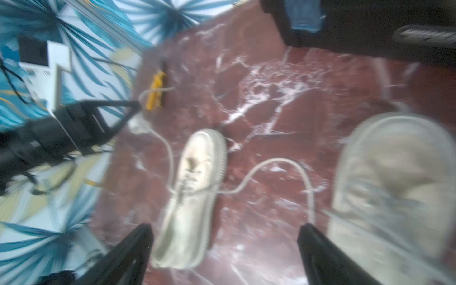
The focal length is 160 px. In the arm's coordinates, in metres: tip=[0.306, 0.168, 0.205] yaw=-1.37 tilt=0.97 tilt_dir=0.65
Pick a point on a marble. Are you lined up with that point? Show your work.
Marble: at (285, 100)
Where the gripper would land if lowered vertically: (291, 217)
Error right in the picture ≈ 0.018 m (measured parallel to the ground, though from here the point appears left of the landing spot)
Error up in the picture ≈ 0.188 m
Picture right, in the arm's axes = (cos(yaw), sin(yaw)) = (cos(-1.37), sin(-1.37)) = (0.199, -0.980)
Picture up, in the arm's axes = (-sin(yaw), cos(yaw)) = (0.980, 0.199)
Move = error right × picture right + error up × picture up = 0.018 × (0.199, -0.980) + 0.188 × (0.980, 0.199) = (0.188, 0.020) m
Goal = tip + move = (0.306, 0.168) + (0.188, 0.020) = (0.494, 0.188) m
Length of the move = √(0.188² + 0.020²) = 0.189 m
Lined up (within 0.02 m)? 0.189 ≥ 0.02, so no
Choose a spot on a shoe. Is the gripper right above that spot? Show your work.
Shoe: at (179, 246)
Where the gripper would land if lowered vertically: (291, 217)
Error right in the picture ≈ -0.172 m
Error up in the picture ≈ -0.047 m
Picture right, in the arm's axes = (cos(yaw), sin(yaw)) = (cos(-1.37), sin(-1.37)) = (0.199, -0.980)
Picture up, in the arm's axes = (-sin(yaw), cos(yaw)) = (0.980, 0.199)
Move = error right × picture right + error up × picture up = -0.172 × (0.199, -0.980) + (-0.047) × (0.980, 0.199) = (-0.080, 0.159) m
Goal = tip + move = (0.306, 0.168) + (-0.080, 0.159) = (0.226, 0.327) m
Length of the move = √((-0.080)² + 0.159²) = 0.178 m
Lined up (within 0.02 m)? 0.178 ≥ 0.02, so no
